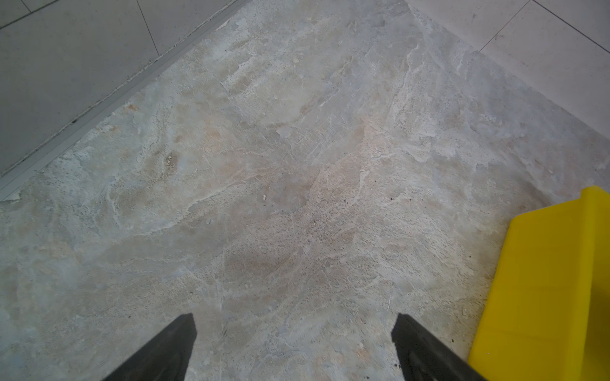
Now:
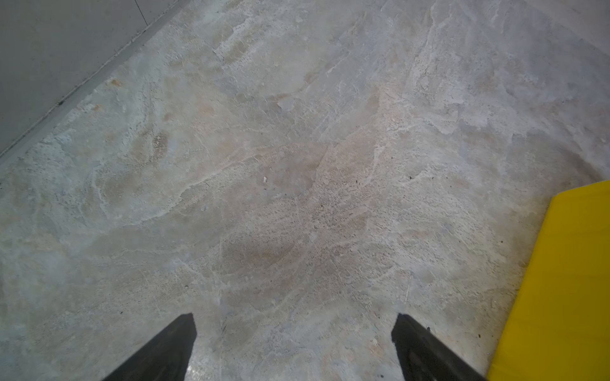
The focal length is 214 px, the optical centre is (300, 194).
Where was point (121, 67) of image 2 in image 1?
[139, 94]
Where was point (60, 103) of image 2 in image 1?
[74, 121]
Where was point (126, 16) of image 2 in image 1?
[144, 49]
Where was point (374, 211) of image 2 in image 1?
[360, 227]
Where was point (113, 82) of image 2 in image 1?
[130, 106]
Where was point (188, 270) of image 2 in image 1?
[192, 278]
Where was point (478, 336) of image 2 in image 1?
[452, 341]
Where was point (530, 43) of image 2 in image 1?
[489, 89]
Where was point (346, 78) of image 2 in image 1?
[336, 111]
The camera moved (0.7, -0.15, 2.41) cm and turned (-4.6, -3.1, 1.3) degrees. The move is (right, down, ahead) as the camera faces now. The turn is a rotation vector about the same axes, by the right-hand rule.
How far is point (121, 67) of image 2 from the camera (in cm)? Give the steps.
In image 1: (139, 94)
Lens distortion: small, but non-square pixels can throw off triangulation
Depth by eye: about 18.9 cm
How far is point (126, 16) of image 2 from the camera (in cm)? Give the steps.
In image 1: (144, 49)
Lens distortion: small, but non-square pixels can throw off triangulation
Depth by eye: about 20.9 cm
